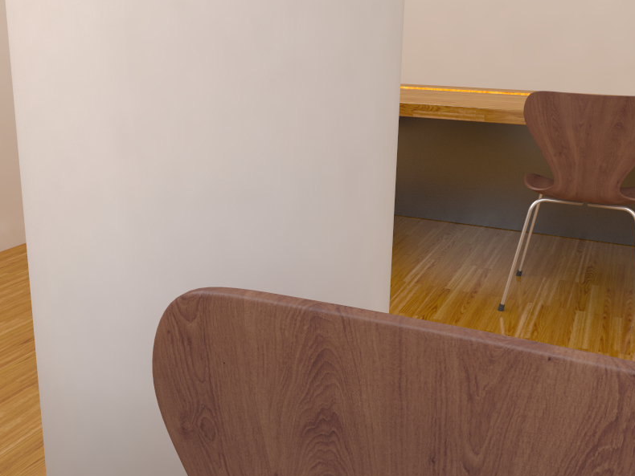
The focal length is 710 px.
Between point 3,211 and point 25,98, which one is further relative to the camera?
point 3,211

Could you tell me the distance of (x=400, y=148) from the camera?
10.7 feet

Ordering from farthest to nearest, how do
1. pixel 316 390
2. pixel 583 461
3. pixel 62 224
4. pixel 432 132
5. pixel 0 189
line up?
1. pixel 432 132
2. pixel 0 189
3. pixel 62 224
4. pixel 316 390
5. pixel 583 461

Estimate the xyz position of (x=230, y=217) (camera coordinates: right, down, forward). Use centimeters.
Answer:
(-8, -2, 64)

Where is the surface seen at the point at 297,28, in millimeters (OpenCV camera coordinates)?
(-17, -183, 616)

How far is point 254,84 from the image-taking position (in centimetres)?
61

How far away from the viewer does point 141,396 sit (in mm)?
696

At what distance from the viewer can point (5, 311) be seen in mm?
2169

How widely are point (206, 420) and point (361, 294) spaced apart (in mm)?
285

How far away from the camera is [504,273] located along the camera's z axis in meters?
2.61

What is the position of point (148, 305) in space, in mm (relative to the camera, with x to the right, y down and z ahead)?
(-158, 63, 667)

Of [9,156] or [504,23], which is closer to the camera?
[9,156]

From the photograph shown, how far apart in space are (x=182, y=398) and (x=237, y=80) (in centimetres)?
27

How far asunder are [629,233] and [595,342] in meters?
1.07

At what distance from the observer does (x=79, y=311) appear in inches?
27.5

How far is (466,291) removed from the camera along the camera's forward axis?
2421mm

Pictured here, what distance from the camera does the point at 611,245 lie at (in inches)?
117

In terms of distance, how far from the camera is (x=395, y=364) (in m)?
0.45

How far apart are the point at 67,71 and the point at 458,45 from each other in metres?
4.47

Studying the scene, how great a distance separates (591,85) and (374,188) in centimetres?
425

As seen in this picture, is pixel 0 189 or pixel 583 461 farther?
pixel 0 189

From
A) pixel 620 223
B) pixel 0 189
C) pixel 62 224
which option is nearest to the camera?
pixel 62 224

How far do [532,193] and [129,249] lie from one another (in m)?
2.66
